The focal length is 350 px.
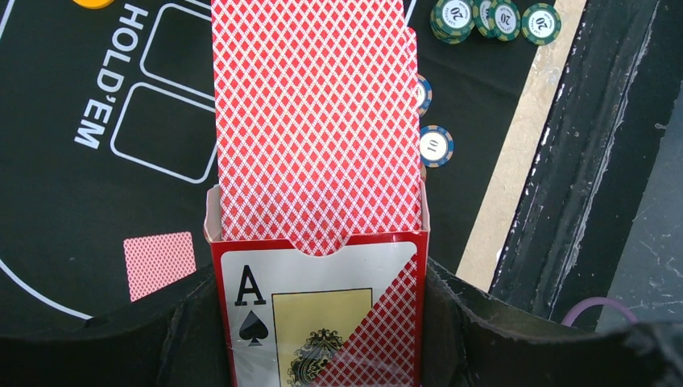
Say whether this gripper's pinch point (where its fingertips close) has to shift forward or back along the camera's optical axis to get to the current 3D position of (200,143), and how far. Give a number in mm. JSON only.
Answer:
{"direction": "forward", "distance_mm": 173}

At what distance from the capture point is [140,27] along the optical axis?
0.32 m

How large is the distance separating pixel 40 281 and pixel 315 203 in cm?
35.3

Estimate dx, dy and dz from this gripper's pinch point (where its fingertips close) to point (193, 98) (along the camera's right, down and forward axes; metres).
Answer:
(-0.135, -0.115, 0.173)

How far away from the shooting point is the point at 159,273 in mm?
321

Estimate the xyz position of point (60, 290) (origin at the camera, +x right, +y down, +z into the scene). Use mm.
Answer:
(-265, 87, 317)

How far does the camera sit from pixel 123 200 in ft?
1.04

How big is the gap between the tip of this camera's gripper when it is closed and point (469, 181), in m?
0.23

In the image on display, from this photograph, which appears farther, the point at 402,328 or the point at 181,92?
the point at 181,92

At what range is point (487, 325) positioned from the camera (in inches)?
2.81

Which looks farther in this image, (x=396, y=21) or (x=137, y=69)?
(x=137, y=69)

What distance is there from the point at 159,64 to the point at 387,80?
292 mm

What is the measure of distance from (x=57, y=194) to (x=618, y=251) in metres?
0.54

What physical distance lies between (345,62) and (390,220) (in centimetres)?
5.3

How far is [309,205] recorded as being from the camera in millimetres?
106

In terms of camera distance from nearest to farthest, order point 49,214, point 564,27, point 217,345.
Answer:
point 217,345, point 49,214, point 564,27

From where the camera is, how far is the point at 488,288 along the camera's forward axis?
0.34 metres

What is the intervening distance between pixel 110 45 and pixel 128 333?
35.1 centimetres

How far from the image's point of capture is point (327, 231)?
0.11m

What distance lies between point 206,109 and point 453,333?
0.30 meters

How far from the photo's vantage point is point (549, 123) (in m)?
0.34

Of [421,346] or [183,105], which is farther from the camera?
[183,105]

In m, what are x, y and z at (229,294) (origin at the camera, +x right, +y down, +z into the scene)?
(-0.035, 0.029, 0.103)

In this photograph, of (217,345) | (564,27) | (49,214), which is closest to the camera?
(217,345)

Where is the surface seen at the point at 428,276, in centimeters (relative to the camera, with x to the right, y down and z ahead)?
(2.6, 2.6, 11.2)

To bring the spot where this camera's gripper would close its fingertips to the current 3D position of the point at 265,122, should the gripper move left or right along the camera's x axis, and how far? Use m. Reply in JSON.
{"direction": "left", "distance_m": 0.017}

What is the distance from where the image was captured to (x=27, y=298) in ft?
1.04
